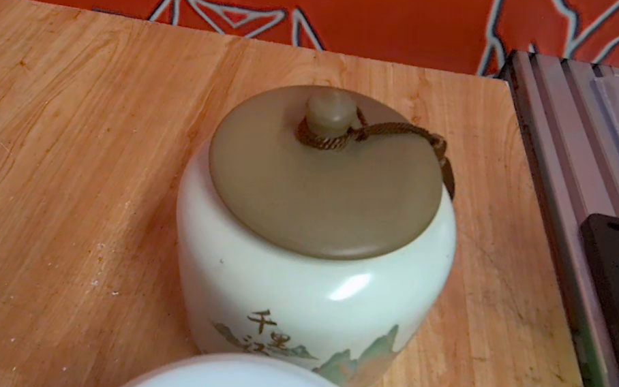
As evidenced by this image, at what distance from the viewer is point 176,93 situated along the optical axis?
1.264 feet

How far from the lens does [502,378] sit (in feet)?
0.868

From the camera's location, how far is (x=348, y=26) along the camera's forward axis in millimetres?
520

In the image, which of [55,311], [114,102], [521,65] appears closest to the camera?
[55,311]

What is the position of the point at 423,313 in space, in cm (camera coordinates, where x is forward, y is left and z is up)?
(19.8, -4.5, -4.7)

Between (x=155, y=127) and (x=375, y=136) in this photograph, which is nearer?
(x=375, y=136)

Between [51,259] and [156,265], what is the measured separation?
0.212 ft

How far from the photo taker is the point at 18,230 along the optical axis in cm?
26.4

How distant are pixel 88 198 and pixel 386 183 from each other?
20.7 centimetres

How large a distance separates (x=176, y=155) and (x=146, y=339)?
5.61 inches

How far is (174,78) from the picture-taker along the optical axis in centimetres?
39.8

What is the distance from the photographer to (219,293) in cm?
17.8

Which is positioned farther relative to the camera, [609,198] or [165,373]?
[609,198]

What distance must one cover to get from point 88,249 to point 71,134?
0.357 ft

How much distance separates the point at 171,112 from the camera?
0.368 m

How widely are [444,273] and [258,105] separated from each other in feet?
0.345

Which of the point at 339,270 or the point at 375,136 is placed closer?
the point at 339,270

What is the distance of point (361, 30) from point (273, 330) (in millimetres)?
413

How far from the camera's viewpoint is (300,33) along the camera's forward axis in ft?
1.744

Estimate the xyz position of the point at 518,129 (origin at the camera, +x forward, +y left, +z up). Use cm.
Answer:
(42.1, -16.7, 4.8)

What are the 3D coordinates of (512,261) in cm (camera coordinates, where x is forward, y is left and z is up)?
(32.3, -12.8, -4.2)

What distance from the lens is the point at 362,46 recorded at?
1.752ft

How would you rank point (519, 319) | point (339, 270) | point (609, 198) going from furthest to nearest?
1. point (609, 198)
2. point (519, 319)
3. point (339, 270)
